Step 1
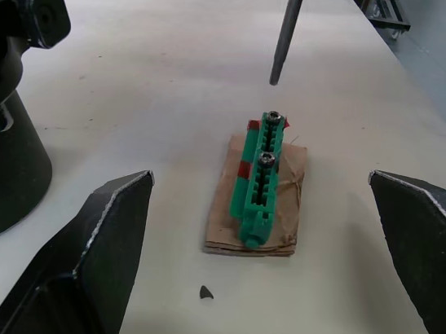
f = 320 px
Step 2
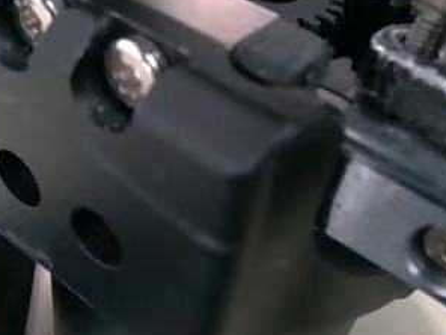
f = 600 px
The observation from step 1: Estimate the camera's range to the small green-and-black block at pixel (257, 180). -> Around 9.8 cm.
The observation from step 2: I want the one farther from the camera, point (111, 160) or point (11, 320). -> Point (11, 320).
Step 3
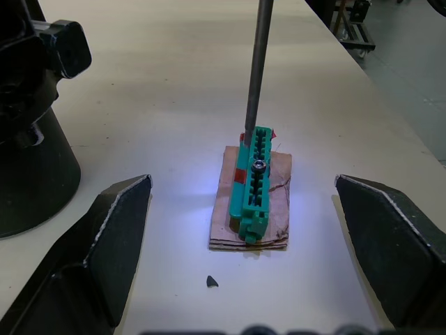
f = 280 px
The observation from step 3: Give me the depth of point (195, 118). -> Around 14.8 cm.
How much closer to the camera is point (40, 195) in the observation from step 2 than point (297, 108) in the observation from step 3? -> 9.4 cm.
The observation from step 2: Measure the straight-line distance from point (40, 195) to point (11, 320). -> Around 2.4 cm.
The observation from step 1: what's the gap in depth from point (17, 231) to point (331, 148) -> Around 2.9 cm.
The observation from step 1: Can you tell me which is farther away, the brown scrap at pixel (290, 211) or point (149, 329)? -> The brown scrap at pixel (290, 211).
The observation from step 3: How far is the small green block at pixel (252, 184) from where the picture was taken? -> Around 9.5 cm.
